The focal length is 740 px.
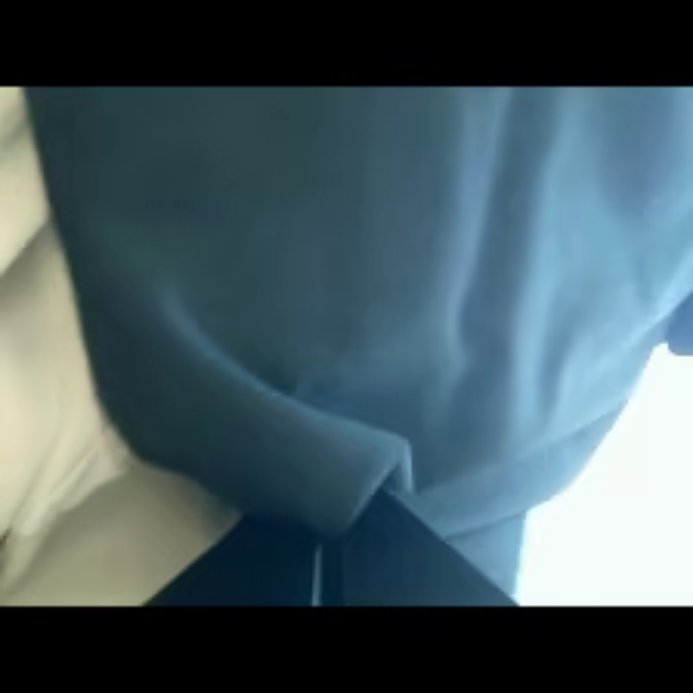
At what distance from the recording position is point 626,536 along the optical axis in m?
0.443

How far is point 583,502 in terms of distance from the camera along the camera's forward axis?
0.417m

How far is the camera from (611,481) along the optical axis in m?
0.434

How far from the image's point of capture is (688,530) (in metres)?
0.490

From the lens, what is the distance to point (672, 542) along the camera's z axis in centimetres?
47.6

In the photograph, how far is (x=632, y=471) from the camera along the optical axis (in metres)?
0.450

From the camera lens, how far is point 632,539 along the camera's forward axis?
1.467 ft

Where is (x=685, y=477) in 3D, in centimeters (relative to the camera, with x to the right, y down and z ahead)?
(23.9, 7.8, 49.0)

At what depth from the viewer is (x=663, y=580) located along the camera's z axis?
1.532ft

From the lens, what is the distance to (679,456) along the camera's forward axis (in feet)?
1.594

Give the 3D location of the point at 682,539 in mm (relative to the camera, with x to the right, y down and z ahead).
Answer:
(234, 118, 485)

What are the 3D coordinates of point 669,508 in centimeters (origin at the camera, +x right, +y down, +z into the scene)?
(22.2, 9.6, 47.6)
